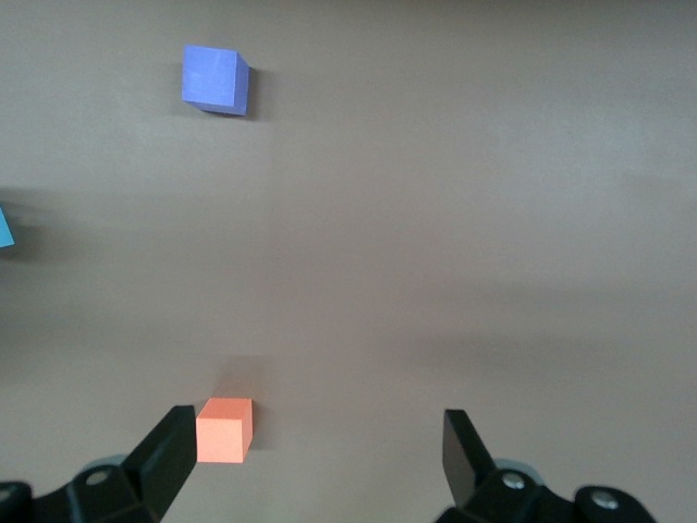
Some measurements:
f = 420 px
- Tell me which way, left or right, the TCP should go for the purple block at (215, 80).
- left
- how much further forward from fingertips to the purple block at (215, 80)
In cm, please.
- 33.6 centimetres.
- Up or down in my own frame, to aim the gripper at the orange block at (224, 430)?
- Move the gripper down.
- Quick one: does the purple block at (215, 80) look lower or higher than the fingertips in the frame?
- In the frame, the purple block at (215, 80) appears higher than the fingertips.
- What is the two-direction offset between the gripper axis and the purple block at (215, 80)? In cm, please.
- Move 13.9 centimetres left and 22.8 centimetres up.
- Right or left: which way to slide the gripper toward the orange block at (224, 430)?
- Pretty sure it's left.
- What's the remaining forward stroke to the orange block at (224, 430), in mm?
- Roughly 365 millimetres.
